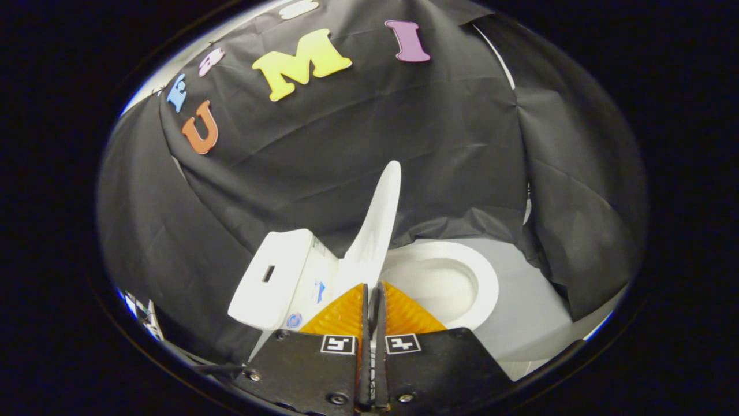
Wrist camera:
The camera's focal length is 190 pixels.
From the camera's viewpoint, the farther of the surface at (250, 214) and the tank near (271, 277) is the surface at (250, 214).
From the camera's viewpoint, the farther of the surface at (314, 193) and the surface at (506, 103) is the surface at (314, 193).
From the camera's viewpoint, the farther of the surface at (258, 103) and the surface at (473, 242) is the surface at (473, 242).
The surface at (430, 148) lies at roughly 31.6 inches from the camera.
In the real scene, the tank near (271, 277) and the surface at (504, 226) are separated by 44.9 inches, point to point.
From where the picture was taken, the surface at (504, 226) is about 35.1 inches away.
